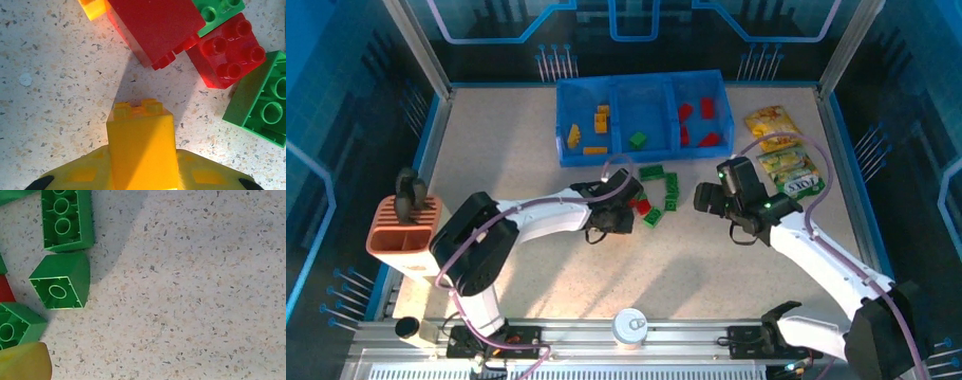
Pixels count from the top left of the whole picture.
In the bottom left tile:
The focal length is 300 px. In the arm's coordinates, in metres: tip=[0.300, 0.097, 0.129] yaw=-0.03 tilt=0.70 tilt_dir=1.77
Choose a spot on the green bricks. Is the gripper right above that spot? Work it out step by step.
Green bricks: pixel (66, 207)
Going straight down, the gripper lands at: (210, 333)
Error right in the picture ≈ -0.108 m
Error up in the picture ≈ 0.097 m
Picture right, in the arm's axes = (cos(yaw), sin(yaw)) = (cos(-0.03), sin(-0.03)) = (1.000, -0.030)
Picture up, in the arm's axes = (-sin(yaw), cos(yaw)) = (0.030, 1.000)
Move = error right · picture right + error up · picture up = -0.108 · (1.000, -0.030) + 0.097 · (0.030, 1.000) = (-0.105, 0.100) m
New position = tip + move = (0.300, 0.097) + (-0.105, 0.100) = (0.195, 0.197) m
Length of the move = √((-0.105)² + 0.100²) = 0.145 m
Lined up (within 0.02 m)? 0.145 ≥ 0.02, so no
